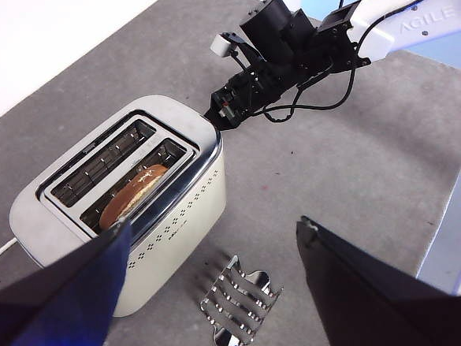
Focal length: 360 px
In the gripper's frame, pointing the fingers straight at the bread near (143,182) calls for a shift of 3.3 in left and 3.9 in down.
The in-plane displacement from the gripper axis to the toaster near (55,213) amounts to 6.9 in left and 4.9 in down.
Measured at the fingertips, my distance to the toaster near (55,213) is 12.4 in.
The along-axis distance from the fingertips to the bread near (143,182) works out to 10.3 in.
